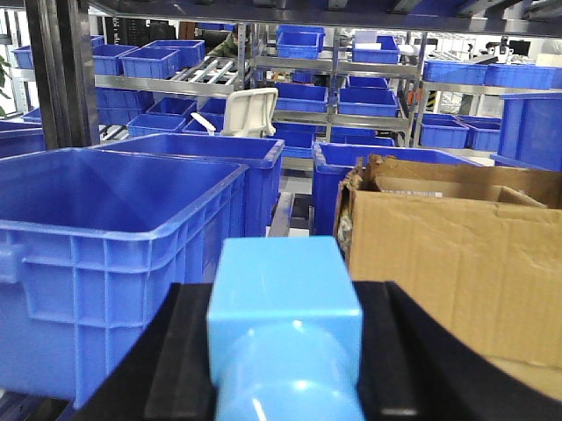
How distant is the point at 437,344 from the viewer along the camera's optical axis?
0.086m

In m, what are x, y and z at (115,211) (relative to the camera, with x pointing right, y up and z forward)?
(-0.290, -0.026, 0.752)

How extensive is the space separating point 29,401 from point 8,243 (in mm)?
180

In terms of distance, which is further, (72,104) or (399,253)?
(72,104)

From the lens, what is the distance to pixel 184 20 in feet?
3.247

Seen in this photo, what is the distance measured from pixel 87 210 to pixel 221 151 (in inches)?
18.35

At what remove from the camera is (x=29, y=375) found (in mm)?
377

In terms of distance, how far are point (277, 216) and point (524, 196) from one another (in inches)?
19.12

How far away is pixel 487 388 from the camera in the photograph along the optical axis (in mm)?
71

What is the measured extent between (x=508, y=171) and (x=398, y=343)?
67.2 centimetres

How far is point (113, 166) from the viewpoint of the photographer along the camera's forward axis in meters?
0.737

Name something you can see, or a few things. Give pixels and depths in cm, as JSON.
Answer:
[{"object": "big blue bin", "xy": [115, 220], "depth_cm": 75.6}, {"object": "light blue block", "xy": [285, 303], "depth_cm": 8.9}, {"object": "open cardboard box", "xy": [448, 246], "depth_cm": 42.5}]

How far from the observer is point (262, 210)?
772 millimetres

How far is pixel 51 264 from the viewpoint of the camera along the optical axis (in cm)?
33.6

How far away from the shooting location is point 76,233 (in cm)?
32.4

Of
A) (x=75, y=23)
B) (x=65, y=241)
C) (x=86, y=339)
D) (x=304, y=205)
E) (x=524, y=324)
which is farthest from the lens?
(x=304, y=205)

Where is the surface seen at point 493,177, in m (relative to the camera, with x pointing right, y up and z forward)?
(0.329, 0.030, 0.678)

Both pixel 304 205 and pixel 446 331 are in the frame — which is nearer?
pixel 446 331
